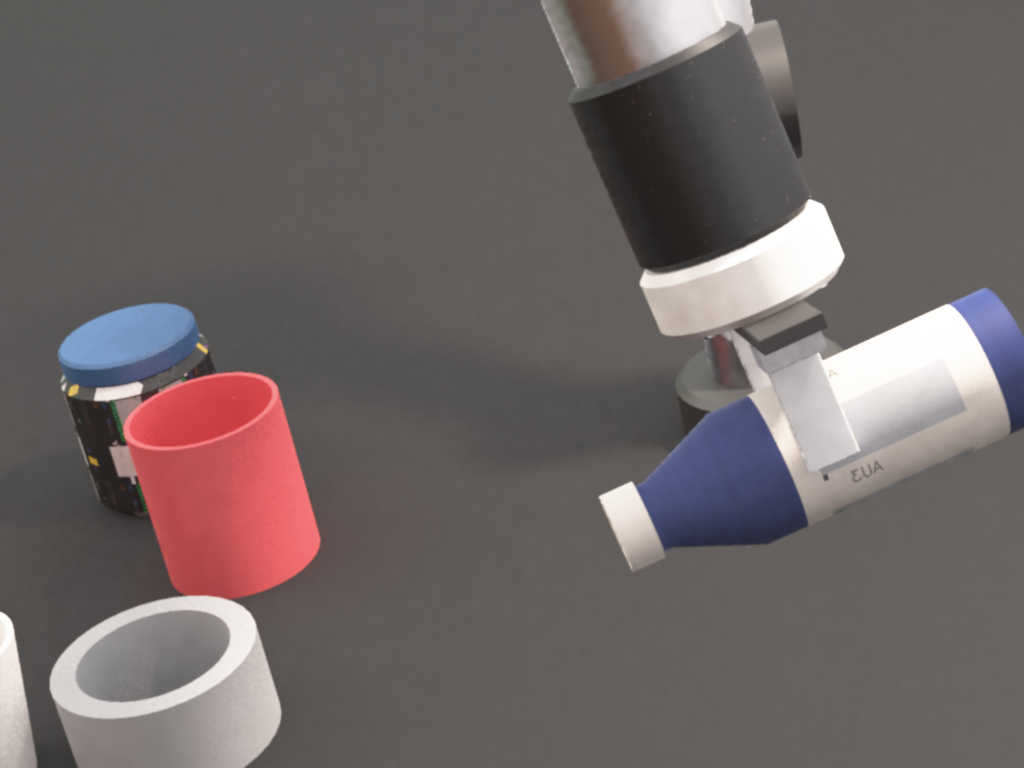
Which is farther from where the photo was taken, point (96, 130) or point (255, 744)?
point (96, 130)

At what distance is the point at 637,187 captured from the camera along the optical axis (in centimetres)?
75.9

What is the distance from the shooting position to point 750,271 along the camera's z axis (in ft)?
2.476

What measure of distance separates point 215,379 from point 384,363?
21.0 centimetres

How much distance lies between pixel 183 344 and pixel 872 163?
534mm

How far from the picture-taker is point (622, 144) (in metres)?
0.755

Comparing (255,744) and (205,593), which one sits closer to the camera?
(255,744)

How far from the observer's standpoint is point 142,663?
3.601 feet

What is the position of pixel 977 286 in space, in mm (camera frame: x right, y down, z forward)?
(280, -59, 1334)

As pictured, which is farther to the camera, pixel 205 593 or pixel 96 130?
pixel 96 130

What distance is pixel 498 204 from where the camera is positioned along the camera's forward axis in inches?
63.60

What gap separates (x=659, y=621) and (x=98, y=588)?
33.4cm

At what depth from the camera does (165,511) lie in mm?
1171

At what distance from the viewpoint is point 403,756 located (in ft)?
3.355

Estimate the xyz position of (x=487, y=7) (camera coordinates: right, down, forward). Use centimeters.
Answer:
(-2.3, -35.1, 206.6)

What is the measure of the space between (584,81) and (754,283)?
0.091 meters

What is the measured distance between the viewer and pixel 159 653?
3.605 ft

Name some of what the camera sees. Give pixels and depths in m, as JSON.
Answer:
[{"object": "mug", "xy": [223, 485], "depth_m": 1.155}]
